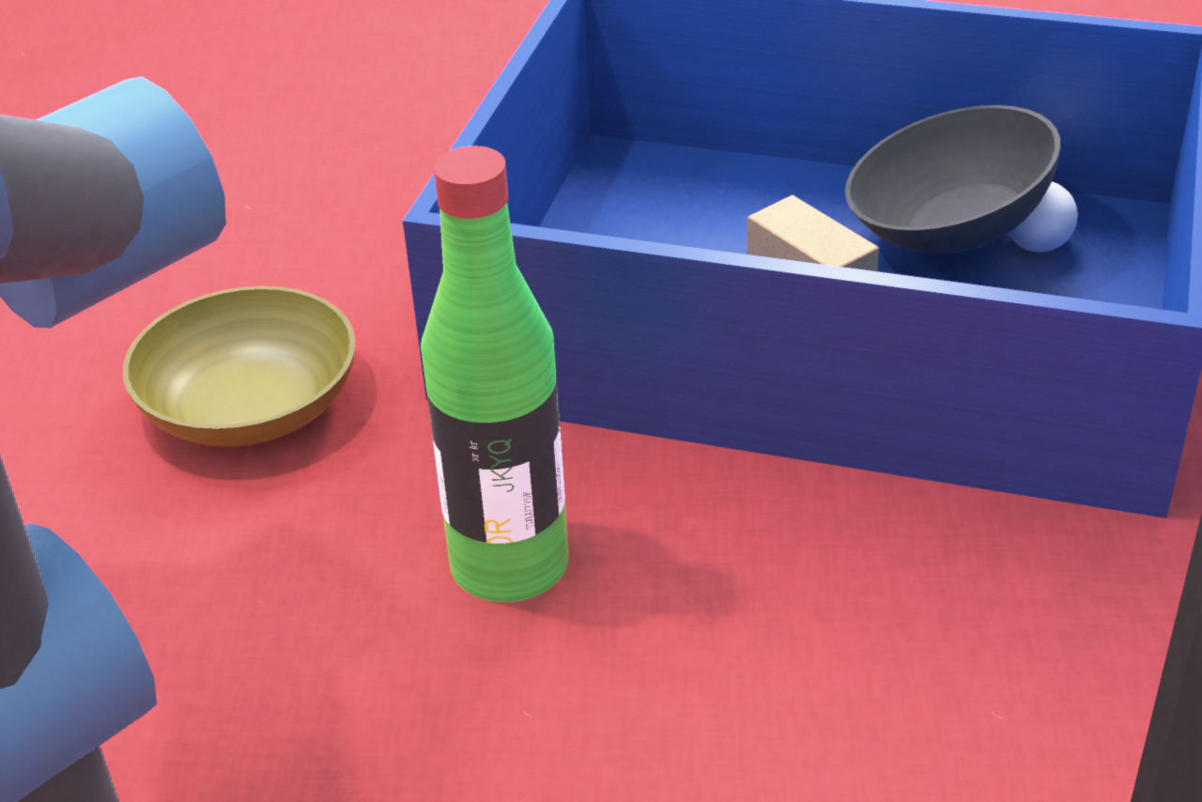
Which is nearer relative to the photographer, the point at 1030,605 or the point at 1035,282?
the point at 1030,605

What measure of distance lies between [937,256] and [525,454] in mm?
371

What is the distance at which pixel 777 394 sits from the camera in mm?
903

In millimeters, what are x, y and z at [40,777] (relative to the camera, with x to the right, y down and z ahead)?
(-182, 122, 566)

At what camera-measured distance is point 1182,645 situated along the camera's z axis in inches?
22.10

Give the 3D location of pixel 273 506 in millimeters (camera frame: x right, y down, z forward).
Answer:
(-171, 55, 915)

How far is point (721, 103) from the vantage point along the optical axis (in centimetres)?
114.2

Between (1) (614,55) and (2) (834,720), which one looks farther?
(1) (614,55)

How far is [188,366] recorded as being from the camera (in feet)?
3.26

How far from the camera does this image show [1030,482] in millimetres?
892

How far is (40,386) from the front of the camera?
3.283 feet

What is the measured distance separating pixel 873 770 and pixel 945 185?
1.424 feet

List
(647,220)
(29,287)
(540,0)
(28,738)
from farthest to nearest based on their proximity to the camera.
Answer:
(540,0) > (647,220) > (29,287) > (28,738)

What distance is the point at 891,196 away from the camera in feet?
3.50

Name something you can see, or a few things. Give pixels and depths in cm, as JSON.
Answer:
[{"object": "ball", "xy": [1048, 222], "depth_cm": 103.1}, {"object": "bottle", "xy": [492, 394], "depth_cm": 77.2}]

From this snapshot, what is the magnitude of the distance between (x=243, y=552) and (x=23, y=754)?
338 millimetres

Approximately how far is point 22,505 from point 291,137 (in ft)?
1.25

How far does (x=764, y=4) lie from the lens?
108.8cm
